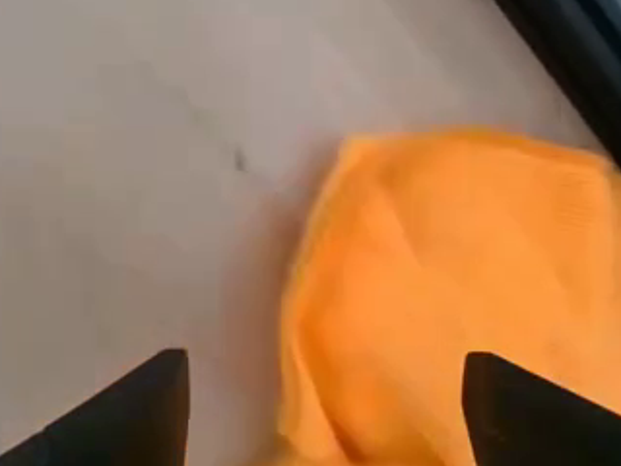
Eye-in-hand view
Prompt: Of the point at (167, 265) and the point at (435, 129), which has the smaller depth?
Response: the point at (167, 265)

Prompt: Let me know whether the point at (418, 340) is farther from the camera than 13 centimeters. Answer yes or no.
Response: yes

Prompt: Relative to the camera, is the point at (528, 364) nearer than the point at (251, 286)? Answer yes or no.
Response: no

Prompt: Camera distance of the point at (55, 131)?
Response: 16.4 centimeters

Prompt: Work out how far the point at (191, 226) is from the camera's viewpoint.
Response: 17.9 centimeters

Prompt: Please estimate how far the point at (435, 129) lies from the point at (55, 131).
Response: 11.6 centimeters

